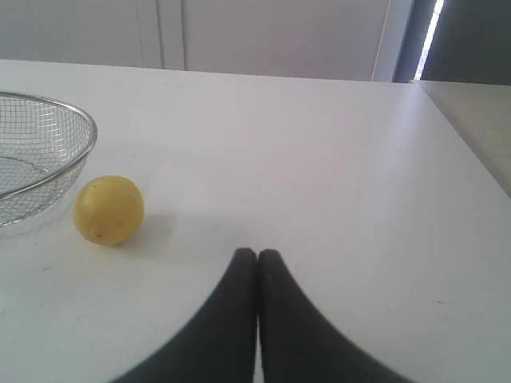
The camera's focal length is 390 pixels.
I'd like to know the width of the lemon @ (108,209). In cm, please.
5.8 cm
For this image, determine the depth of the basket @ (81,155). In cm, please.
38.0 cm
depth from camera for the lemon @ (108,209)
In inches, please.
12.6 in
